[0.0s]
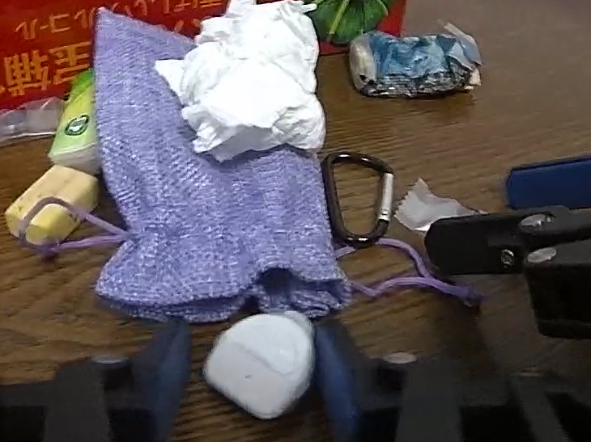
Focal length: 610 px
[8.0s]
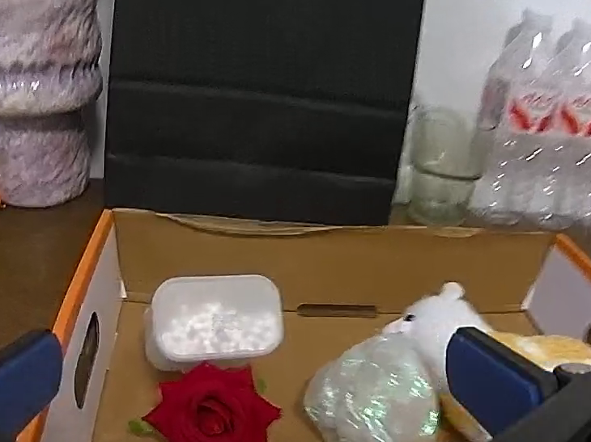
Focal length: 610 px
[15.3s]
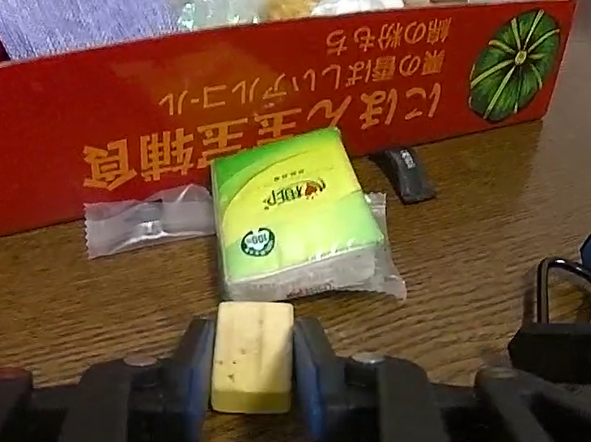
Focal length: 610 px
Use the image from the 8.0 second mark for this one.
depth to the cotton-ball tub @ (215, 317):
12in
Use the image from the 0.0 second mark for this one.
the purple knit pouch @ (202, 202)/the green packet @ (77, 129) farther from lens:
The green packet
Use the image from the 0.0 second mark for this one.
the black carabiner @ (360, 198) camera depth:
9in
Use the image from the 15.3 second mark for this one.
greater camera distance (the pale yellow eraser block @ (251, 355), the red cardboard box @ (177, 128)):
The red cardboard box
